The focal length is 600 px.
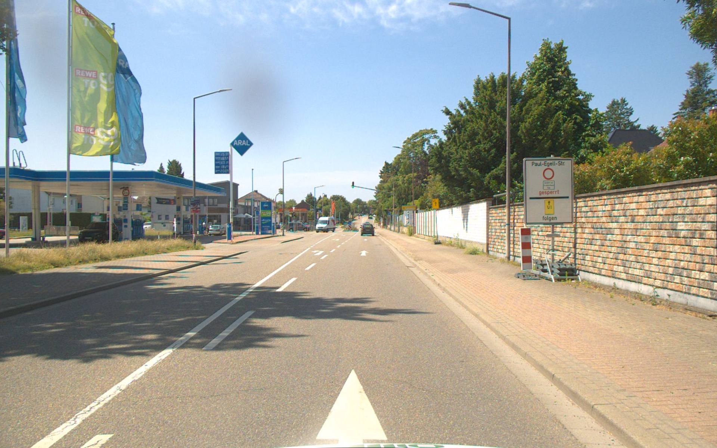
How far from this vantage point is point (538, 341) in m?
7.47

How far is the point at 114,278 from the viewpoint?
16736mm

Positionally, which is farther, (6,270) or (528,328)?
(6,270)

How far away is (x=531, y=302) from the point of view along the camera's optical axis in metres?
10.9

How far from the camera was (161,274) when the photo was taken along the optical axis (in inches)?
719

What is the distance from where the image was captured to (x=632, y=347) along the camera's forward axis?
6962mm

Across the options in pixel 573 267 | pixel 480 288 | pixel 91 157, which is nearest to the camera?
pixel 480 288

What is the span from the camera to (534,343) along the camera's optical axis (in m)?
7.41

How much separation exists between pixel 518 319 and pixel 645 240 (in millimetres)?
4060

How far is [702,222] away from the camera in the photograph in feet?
31.6

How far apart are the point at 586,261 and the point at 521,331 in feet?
24.0

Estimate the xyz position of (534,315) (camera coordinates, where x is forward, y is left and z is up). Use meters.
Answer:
(9.48, -2.68, -1.42)

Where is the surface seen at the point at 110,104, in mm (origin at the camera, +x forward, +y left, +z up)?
(23755, 10015, 4355)

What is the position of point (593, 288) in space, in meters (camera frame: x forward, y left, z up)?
(12.73, -4.84, -1.37)

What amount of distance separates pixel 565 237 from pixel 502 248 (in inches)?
308

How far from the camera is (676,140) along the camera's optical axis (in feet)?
39.0

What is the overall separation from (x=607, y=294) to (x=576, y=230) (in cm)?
400

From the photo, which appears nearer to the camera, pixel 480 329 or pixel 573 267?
pixel 480 329

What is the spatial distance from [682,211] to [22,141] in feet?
63.2

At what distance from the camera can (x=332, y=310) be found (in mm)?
10522

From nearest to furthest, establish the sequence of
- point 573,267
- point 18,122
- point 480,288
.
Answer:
point 480,288 < point 573,267 < point 18,122

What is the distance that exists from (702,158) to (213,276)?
42.2 ft

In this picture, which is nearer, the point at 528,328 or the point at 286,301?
the point at 528,328
